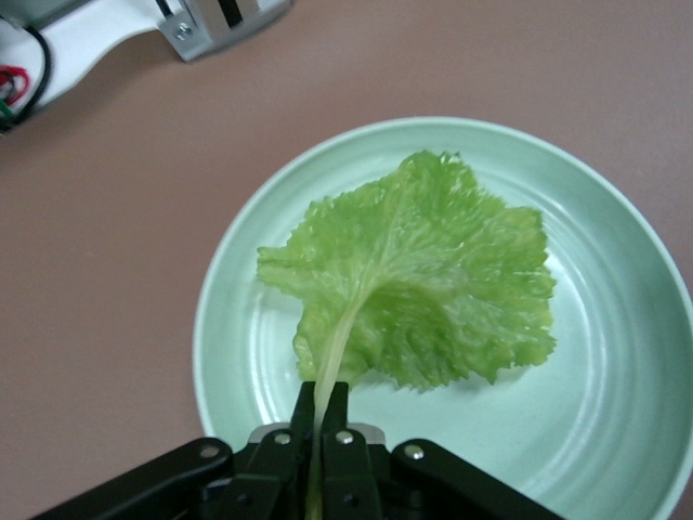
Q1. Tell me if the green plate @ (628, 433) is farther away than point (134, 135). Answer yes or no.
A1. No.

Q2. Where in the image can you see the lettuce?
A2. (433, 271)

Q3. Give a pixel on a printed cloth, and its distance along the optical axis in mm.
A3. Not in frame.

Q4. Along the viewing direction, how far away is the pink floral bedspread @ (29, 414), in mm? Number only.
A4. Not in frame.

